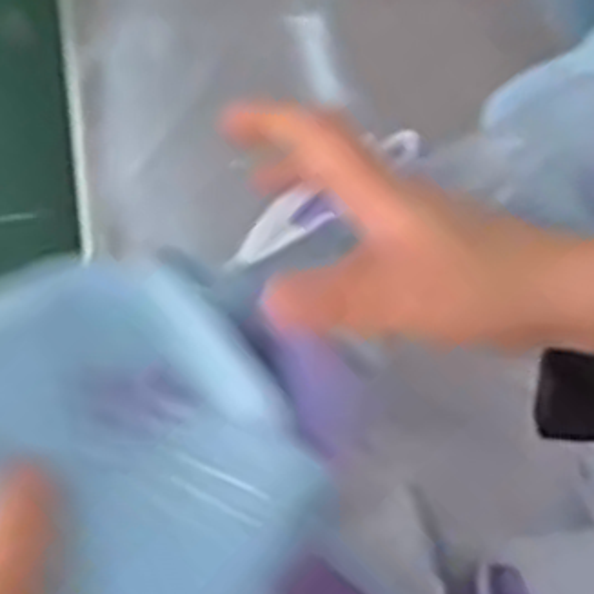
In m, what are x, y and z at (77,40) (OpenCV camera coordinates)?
(-0.146, -0.170, 0.817)

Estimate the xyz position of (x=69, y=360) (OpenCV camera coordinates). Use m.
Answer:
(-0.078, 0.022, 0.419)

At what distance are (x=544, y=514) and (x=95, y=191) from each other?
334mm

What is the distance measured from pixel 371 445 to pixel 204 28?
32.5 centimetres

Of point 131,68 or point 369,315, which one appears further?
point 131,68

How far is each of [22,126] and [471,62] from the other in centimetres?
29.6

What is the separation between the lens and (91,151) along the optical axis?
776 millimetres

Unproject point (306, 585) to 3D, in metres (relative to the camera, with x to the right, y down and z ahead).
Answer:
(0.004, 0.131, 0.556)

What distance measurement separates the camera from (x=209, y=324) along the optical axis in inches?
16.79

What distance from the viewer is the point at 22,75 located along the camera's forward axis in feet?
2.69

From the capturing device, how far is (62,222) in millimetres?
770

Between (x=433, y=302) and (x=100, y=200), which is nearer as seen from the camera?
(x=433, y=302)

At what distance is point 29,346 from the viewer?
16.37 inches

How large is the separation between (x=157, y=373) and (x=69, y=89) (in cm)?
42.4

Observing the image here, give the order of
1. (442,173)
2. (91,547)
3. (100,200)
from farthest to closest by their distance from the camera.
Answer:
(100,200)
(442,173)
(91,547)

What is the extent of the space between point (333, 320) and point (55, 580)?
0.13m

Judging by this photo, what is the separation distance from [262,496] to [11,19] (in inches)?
20.99

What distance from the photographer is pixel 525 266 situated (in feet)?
1.38

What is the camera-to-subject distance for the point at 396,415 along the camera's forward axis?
2.202 feet

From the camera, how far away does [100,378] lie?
16.52 inches

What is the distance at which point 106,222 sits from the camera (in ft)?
2.51

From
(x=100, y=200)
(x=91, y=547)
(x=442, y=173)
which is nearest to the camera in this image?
(x=91, y=547)

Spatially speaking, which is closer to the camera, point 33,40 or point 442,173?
point 442,173
